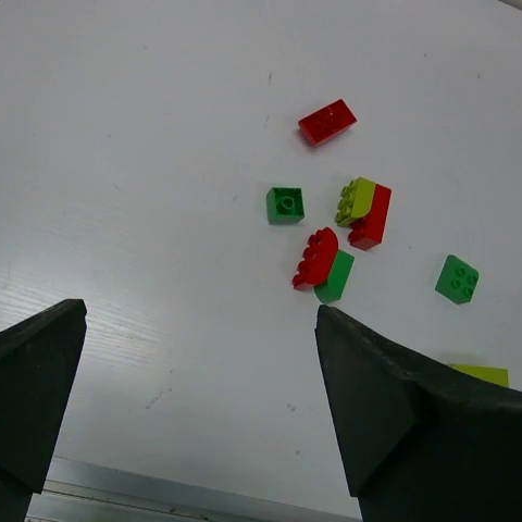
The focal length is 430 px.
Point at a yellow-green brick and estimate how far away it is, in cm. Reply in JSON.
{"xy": [357, 195], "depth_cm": 43.6}
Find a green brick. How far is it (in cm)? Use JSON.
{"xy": [458, 280], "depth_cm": 44.9}
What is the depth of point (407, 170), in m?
0.493
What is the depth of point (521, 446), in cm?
5.1
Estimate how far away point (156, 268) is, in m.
0.403
